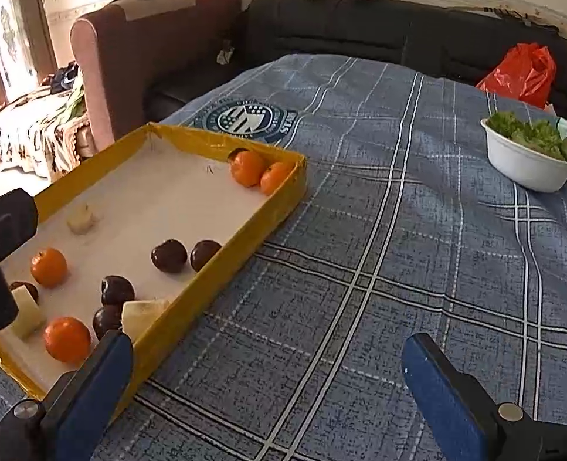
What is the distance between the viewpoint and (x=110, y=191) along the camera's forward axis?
38.3cm

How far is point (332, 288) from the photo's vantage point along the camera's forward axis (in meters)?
0.287

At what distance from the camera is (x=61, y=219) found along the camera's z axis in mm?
345

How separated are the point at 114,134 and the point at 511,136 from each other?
4.793 feet

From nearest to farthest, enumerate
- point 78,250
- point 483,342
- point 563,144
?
point 483,342 → point 78,250 → point 563,144

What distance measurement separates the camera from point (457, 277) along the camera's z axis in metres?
0.289

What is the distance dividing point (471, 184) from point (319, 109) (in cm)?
27.6

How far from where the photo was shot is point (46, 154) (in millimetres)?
1650

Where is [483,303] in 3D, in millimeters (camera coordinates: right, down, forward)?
(169, 61, 266)

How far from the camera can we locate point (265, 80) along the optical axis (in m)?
0.645

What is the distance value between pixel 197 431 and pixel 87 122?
5.543ft

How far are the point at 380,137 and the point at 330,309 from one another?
294mm

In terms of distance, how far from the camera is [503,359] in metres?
0.224

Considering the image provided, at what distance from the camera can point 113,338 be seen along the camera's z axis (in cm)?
9.7

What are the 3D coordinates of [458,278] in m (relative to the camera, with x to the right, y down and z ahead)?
(0.154, 0.041, 0.288)

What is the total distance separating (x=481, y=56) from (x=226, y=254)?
1.503 m

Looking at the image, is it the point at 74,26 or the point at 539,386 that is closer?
the point at 539,386

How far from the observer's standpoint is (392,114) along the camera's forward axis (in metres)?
0.544

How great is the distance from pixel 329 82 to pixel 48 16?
3.327 m

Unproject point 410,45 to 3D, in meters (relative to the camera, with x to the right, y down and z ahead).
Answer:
(0.552, -0.790, 1.330)

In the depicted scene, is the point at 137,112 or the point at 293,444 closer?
the point at 293,444

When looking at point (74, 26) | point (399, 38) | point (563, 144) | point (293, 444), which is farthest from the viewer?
point (399, 38)

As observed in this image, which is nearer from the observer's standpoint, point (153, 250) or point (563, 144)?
point (153, 250)
